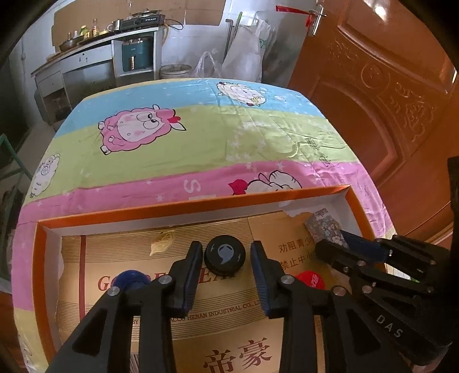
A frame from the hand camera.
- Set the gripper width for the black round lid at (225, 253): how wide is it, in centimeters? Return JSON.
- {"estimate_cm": 2.8}
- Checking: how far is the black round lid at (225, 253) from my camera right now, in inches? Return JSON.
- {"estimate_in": 4.7}
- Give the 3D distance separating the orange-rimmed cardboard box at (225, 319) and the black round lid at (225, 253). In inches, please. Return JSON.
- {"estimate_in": 1.9}
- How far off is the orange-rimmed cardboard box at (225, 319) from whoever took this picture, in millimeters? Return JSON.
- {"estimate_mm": 102}
